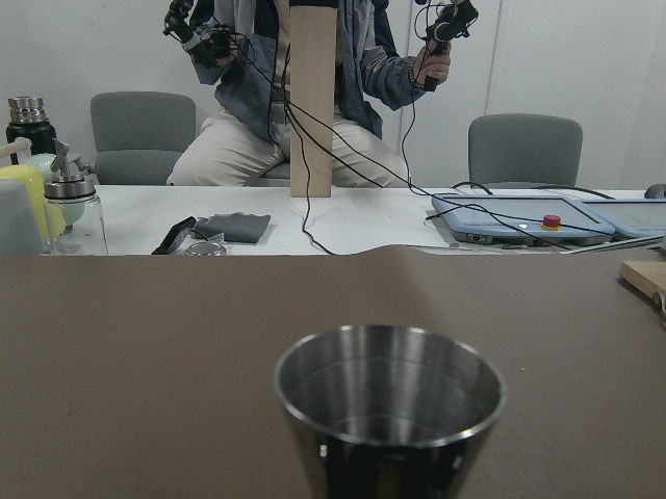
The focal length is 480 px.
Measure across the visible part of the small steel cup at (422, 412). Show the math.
Real span ≈ 8.8 cm
Endpoints: (284, 412), (501, 412)
Span in the image = 501 - 284 = 217 px
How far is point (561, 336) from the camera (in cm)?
38.4
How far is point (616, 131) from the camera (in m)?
2.49
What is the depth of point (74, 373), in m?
0.32
